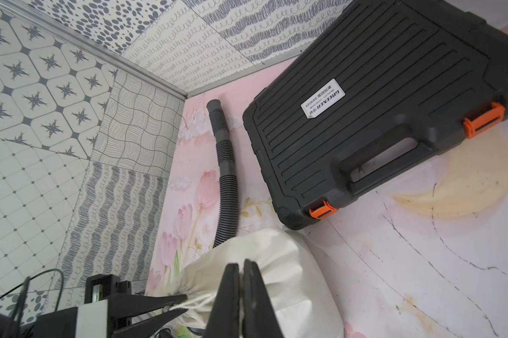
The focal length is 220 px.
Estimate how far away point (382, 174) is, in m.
0.317
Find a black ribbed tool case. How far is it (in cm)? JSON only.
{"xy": [409, 69], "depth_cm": 30.4}
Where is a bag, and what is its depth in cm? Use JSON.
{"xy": [303, 304], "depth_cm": 27.5}
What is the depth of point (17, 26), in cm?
60.0
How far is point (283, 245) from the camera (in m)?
0.313
